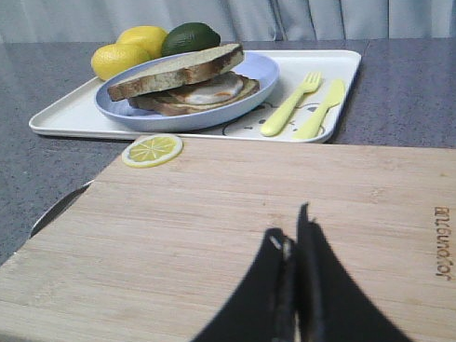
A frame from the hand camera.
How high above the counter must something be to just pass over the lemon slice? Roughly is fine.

roughly 25 mm

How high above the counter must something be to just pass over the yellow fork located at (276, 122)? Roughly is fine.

roughly 17 mm

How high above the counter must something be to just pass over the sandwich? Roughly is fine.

roughly 79 mm

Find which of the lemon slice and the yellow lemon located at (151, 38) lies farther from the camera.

the yellow lemon

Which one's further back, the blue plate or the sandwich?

the blue plate

